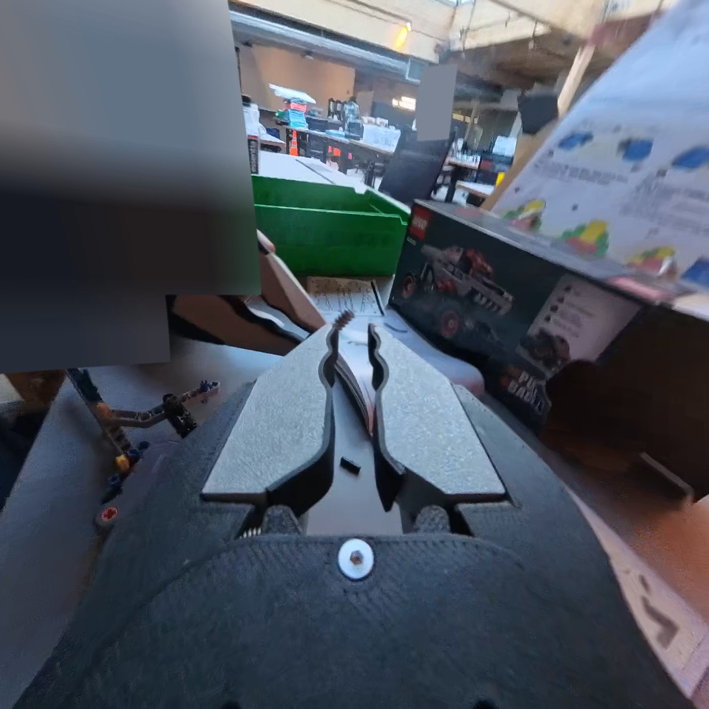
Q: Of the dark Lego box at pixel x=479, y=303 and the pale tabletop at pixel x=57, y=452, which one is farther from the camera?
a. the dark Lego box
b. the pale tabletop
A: a. the dark Lego box
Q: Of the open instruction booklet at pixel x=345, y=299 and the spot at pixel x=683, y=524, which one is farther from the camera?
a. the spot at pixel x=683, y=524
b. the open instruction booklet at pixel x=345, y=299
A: b. the open instruction booklet at pixel x=345, y=299
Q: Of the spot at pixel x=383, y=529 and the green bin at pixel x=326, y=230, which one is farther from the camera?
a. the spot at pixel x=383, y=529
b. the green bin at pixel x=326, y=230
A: b. the green bin at pixel x=326, y=230
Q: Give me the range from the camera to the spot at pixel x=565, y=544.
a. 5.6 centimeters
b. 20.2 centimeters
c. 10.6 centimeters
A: a. 5.6 centimeters
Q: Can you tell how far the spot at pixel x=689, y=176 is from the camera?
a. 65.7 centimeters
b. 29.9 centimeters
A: b. 29.9 centimeters
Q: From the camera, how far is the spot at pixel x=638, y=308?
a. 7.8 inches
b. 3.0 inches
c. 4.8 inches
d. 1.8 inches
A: a. 7.8 inches
